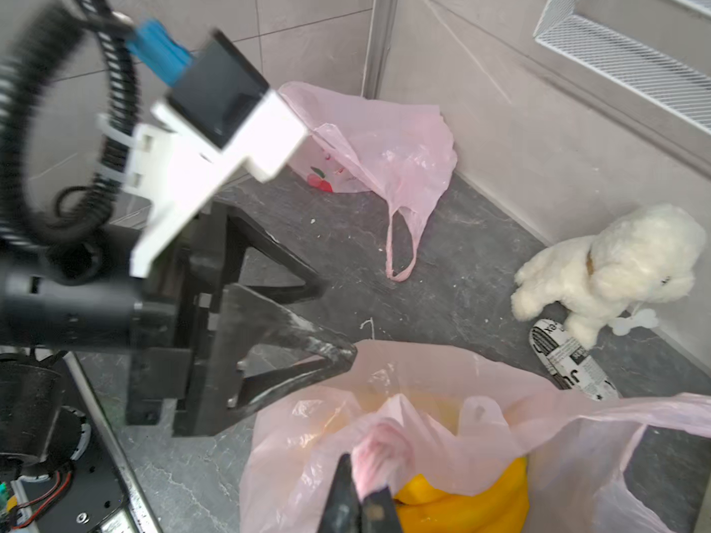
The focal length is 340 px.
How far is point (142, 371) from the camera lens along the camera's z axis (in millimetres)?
128

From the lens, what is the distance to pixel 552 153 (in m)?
0.595

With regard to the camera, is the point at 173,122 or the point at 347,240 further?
the point at 347,240

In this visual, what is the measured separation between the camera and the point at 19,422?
0.271 m

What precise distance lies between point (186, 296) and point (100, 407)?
378mm

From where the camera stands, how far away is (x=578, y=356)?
0.471m

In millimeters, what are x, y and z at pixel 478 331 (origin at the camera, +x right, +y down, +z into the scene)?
(191, 95, 517)

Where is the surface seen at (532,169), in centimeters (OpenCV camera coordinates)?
(33.4, -17.0, 63.2)

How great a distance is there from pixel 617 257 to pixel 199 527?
54.6 centimetres

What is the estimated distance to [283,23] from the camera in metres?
0.595

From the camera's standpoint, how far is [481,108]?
2.159 feet

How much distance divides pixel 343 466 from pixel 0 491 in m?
0.473

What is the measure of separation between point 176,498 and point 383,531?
15.79 inches

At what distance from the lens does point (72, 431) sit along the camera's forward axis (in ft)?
1.174

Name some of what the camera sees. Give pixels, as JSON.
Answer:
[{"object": "yellow banana", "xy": [464, 514]}]

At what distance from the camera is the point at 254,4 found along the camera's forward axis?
54.2cm

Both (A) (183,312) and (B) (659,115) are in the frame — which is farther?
(B) (659,115)

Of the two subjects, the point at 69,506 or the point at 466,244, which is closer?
the point at 69,506
